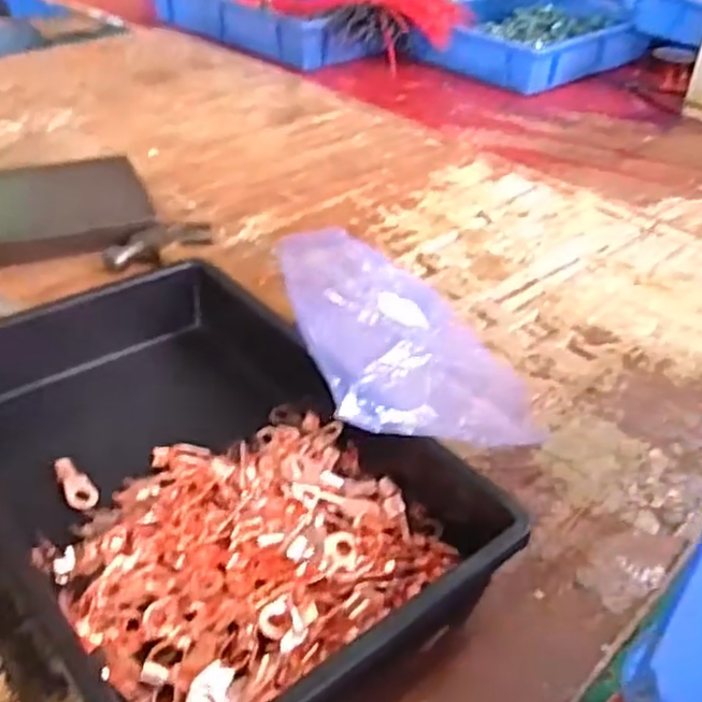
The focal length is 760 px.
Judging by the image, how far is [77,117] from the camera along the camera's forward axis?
1.033 meters

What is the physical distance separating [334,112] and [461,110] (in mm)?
212

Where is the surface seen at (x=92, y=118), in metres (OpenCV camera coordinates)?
(-0.341, -0.305, 1.033)

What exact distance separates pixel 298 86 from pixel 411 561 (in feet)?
2.947

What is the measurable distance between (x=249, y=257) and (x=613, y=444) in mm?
392

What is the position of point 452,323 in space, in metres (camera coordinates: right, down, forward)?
(0.081, -0.022, 0.610)

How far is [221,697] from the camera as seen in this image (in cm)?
38.1

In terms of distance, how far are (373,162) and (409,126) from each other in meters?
0.124

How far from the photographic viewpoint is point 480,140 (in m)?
1.067

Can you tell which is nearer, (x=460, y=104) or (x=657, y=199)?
(x=657, y=199)

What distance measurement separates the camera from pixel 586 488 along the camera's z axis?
532 mm

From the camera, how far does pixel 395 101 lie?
48.25 inches

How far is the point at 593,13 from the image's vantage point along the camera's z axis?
154.0cm

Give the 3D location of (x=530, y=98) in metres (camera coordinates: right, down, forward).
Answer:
(0.290, -0.405, 1.254)

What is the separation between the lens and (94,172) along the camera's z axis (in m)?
0.781

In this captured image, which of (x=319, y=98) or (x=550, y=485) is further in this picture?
(x=319, y=98)

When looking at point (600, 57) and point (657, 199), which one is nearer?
point (657, 199)

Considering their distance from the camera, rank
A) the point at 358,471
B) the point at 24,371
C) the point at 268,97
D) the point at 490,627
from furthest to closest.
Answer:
the point at 268,97 → the point at 24,371 → the point at 358,471 → the point at 490,627

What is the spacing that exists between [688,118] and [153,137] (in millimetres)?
828

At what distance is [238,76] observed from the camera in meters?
1.197

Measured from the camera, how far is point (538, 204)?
90.7 centimetres

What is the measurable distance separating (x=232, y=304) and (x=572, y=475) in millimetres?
295

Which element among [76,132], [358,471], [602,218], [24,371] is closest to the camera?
[358,471]
